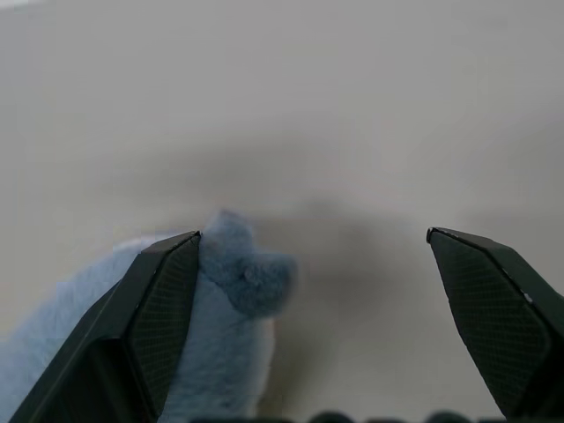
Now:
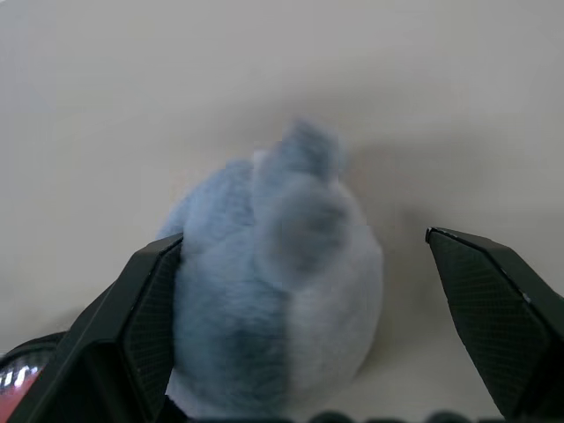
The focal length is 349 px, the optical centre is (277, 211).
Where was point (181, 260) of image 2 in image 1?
on the gripper
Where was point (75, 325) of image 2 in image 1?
on the gripper
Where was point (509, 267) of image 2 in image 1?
on the gripper
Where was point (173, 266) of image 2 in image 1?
on the gripper
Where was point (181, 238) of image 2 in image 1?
on the gripper
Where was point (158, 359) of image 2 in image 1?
on the gripper
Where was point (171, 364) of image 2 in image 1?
on the gripper
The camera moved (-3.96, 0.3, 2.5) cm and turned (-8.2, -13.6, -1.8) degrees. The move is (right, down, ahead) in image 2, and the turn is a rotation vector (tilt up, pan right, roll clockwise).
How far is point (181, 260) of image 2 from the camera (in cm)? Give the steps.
Match in image 1: it moves with the camera, so can't triangulate
Estimated depth ≈ 8.5 cm
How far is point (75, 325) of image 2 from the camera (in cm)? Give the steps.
Match in image 1: it moves with the camera, so can't triangulate
Estimated depth ≈ 6.2 cm
